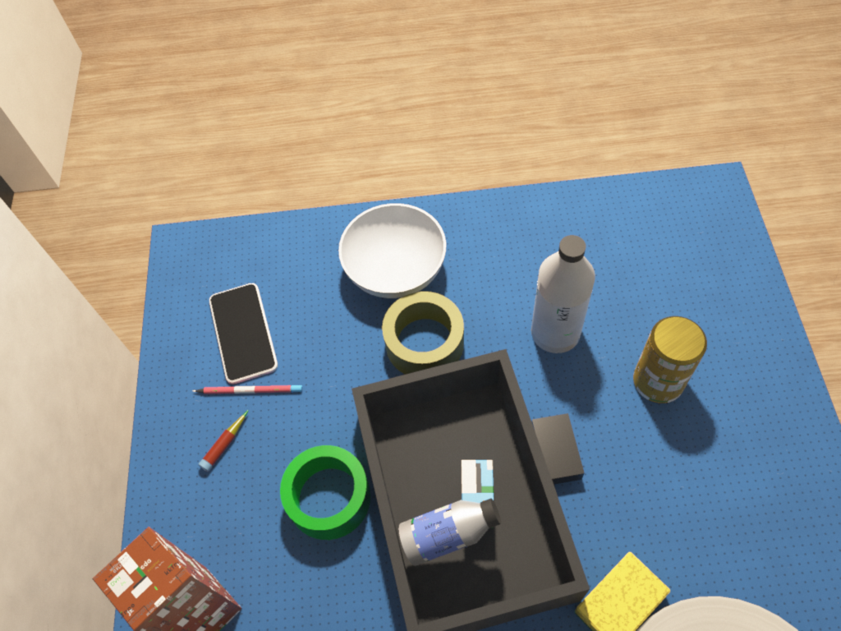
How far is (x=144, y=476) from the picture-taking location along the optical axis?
3.321ft

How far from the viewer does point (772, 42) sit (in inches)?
87.30

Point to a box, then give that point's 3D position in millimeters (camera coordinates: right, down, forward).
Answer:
(164,588), at (-245, 261, 751)

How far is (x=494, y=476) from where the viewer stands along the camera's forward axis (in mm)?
983

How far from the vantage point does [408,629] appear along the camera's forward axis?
0.833 meters

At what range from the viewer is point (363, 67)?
2.260 metres

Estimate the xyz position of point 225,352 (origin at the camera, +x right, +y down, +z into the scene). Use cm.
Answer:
(-26.9, 5.0, 108.5)

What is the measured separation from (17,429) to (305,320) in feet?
1.443

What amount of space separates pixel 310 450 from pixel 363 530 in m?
0.117

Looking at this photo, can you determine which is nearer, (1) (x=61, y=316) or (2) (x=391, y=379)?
(2) (x=391, y=379)

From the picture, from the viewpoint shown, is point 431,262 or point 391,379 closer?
point 391,379

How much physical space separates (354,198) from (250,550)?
1224mm

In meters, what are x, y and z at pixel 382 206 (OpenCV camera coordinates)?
(-0.055, -0.156, 1.129)

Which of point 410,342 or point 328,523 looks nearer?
point 328,523

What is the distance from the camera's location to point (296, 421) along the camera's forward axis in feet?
3.404

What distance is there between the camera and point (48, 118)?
207.9 centimetres

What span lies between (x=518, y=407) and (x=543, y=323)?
12.5cm

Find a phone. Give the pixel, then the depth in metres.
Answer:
[242,333], 1.097 metres

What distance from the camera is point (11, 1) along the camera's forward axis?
6.383 ft
